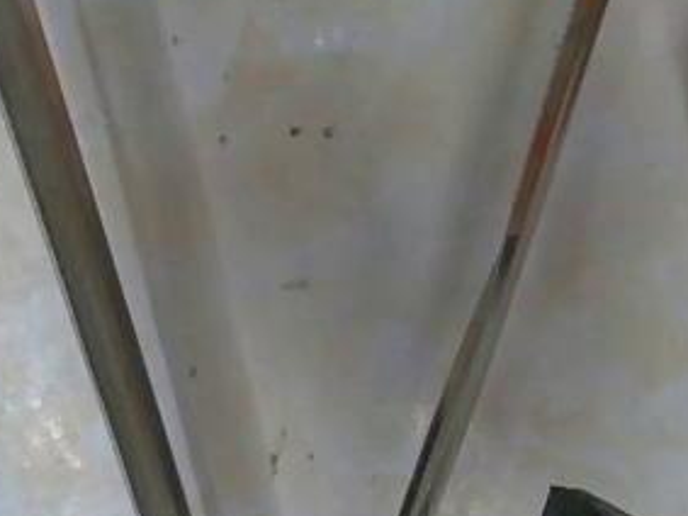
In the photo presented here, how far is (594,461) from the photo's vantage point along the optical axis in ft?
0.606

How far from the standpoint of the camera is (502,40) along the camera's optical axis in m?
0.171

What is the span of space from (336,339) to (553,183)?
0.045 meters

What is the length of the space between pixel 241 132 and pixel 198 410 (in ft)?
0.171

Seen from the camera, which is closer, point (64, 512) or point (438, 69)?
point (438, 69)

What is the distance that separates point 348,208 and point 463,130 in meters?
0.023

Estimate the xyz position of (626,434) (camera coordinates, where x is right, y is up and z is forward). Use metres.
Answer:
(0.048, -0.031, 0.183)

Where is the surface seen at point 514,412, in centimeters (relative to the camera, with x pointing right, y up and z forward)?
(2.9, -2.7, 18.5)

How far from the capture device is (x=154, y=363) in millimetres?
193

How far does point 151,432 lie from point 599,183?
0.301ft

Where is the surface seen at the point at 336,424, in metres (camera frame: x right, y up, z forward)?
(-0.002, -0.030, 0.190)

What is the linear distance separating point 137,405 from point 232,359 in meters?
0.021

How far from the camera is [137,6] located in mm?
178

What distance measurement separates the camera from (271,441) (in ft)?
0.634

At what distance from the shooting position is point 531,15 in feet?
0.556

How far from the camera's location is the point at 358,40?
0.174m

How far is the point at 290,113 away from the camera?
0.178 meters

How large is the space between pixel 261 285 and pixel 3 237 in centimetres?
4.9

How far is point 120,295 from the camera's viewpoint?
0.191 meters

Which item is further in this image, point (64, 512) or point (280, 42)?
point (64, 512)
